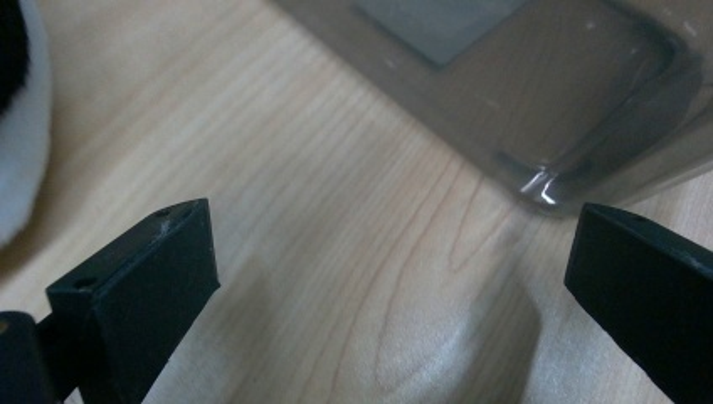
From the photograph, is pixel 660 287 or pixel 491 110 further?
pixel 491 110

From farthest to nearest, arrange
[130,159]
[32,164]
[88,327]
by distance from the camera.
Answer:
1. [130,159]
2. [32,164]
3. [88,327]

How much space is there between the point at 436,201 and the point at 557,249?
41mm

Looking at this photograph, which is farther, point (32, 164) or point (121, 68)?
point (121, 68)

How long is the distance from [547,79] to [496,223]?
2.67 inches

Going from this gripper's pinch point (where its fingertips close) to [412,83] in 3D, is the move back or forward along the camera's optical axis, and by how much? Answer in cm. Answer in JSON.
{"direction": "forward", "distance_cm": 2.6}

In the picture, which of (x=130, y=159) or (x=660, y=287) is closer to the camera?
(x=660, y=287)

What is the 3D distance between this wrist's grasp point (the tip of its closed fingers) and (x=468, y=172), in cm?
3.4

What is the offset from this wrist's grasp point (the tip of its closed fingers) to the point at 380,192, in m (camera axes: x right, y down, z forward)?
(-0.002, -0.010, 0.006)

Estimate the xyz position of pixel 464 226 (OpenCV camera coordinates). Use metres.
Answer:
(0.035, 0.008, 0.115)

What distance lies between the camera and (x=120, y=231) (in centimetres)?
10.9

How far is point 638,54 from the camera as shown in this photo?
5.93 inches

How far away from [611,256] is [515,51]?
0.343ft

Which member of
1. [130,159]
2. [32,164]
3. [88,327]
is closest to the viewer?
[88,327]

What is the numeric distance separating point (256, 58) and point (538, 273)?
0.411ft

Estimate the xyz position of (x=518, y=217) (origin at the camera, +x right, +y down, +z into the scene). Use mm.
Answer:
(53, 5, 118)

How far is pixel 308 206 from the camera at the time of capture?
0.12 meters

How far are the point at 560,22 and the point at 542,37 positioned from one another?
0.047 feet

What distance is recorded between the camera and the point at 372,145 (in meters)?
0.13

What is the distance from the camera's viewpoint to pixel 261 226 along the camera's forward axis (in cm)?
11.2

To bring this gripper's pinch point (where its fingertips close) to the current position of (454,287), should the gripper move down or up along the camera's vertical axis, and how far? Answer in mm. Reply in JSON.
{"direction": "down", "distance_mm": 19}

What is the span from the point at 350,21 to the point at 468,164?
79 millimetres

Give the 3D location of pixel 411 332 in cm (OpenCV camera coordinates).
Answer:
(1.6, 3.6, 10.1)

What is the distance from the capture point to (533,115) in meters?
0.13

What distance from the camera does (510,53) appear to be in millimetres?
148

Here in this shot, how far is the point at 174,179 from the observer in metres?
0.12

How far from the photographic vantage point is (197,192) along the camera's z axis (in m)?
0.12
